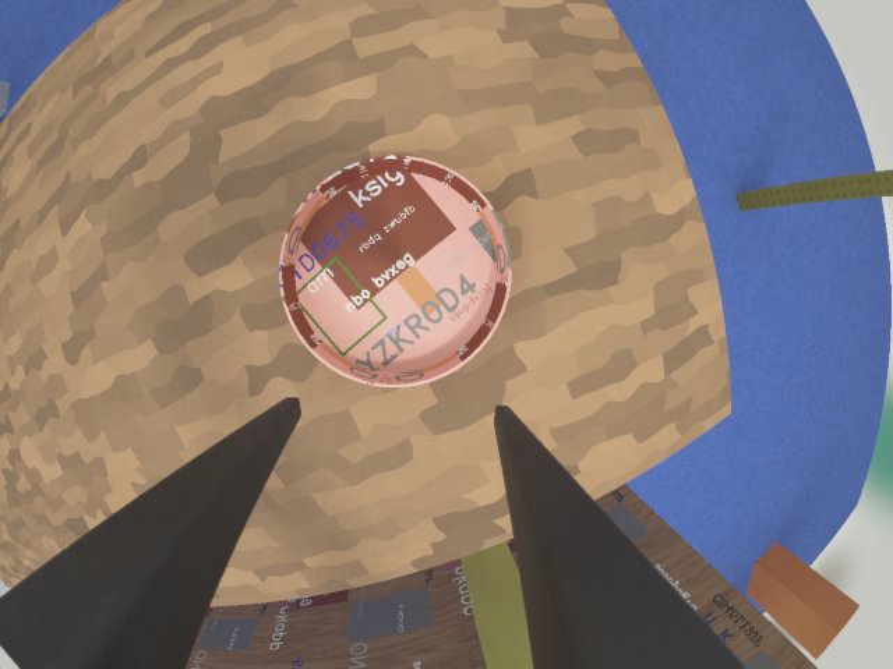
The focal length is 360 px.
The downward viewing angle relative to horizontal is 79 deg.
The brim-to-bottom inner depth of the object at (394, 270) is 2.0 centimeters.
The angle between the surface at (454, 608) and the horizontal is 90 deg.
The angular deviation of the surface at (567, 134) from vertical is 90 deg.
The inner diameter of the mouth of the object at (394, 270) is 12.5 centimeters.
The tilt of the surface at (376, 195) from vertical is 90 deg.
